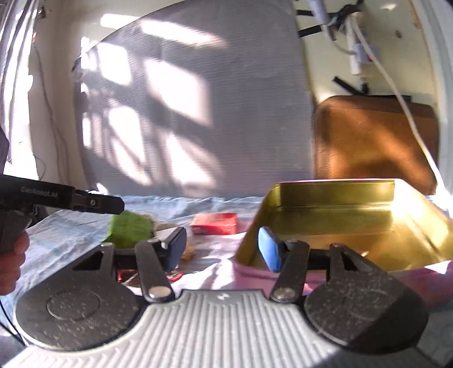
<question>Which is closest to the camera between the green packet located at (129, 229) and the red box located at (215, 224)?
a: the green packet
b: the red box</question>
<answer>a</answer>
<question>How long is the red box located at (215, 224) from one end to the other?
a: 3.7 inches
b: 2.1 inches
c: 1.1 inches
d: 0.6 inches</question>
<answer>a</answer>
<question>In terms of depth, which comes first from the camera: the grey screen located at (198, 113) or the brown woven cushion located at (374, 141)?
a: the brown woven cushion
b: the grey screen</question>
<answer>a</answer>
